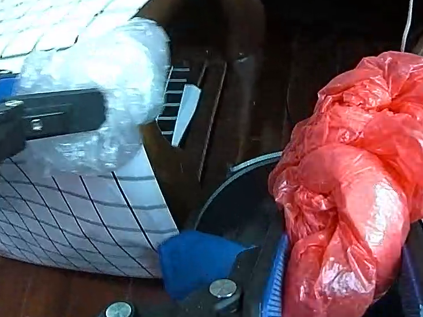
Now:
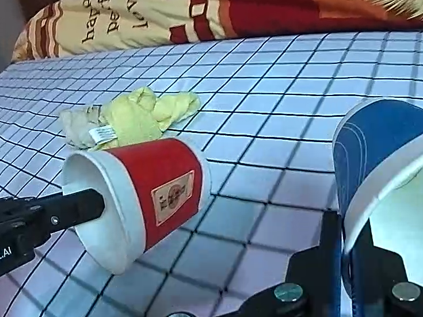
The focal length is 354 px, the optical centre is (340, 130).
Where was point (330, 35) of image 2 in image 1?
out of view
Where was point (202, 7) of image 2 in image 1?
out of view
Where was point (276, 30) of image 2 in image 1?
out of view
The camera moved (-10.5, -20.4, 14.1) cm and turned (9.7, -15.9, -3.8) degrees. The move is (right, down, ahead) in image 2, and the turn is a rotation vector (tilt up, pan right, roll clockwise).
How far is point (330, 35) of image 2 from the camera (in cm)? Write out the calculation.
In image 1: out of view, so can't triangulate
Estimated depth ≈ 51.3 cm
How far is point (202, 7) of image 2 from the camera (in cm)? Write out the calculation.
In image 1: out of view, so can't triangulate
Estimated depth ≈ 56.8 cm
